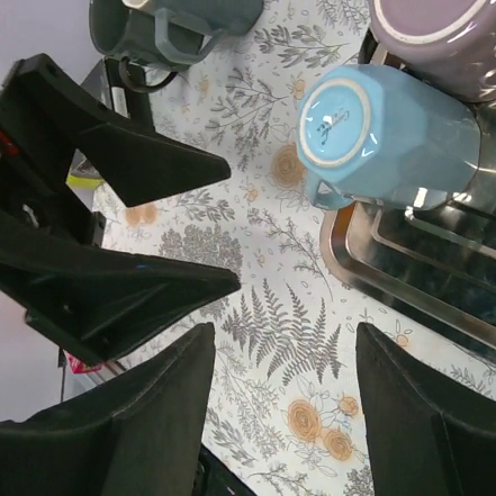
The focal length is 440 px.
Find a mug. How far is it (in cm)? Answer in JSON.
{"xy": [386, 141], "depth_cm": 22.5}
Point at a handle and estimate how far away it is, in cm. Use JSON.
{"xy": [177, 56], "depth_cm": 37.0}
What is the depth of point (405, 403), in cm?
8.5
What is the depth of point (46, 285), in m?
0.191
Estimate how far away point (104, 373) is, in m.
0.681
